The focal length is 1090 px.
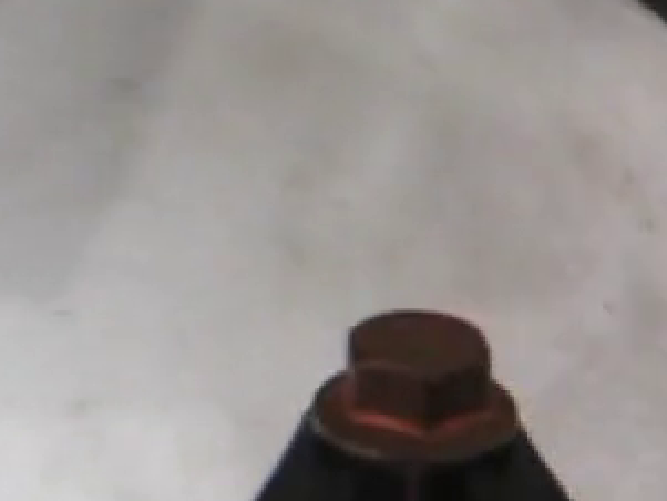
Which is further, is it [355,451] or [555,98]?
[555,98]

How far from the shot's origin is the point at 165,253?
16.0 cm

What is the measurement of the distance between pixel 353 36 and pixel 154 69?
2.9cm

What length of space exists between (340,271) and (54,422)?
49 millimetres

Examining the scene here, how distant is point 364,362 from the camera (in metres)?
0.104

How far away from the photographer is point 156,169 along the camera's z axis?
158 millimetres

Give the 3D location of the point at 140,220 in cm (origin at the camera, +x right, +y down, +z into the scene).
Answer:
(-2.8, -0.4, 16.0)

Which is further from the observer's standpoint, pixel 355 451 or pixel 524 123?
pixel 524 123

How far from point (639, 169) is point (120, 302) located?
77 mm

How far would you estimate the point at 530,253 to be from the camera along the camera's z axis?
0.151 meters

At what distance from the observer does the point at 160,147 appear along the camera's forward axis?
15.7 centimetres

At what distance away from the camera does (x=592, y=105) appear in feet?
0.478

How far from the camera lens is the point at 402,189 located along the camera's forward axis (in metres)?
0.153

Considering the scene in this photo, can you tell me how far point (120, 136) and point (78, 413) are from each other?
0.137 ft

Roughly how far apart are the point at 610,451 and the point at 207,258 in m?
0.063

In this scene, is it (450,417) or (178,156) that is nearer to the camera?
(450,417)

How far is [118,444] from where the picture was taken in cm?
16.7

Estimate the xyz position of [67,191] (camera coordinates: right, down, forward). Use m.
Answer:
(-0.038, -0.009, 0.161)

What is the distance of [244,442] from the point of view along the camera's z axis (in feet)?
0.536

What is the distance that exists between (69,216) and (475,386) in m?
0.079

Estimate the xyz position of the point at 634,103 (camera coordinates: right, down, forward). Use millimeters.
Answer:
(41, -20, 145)
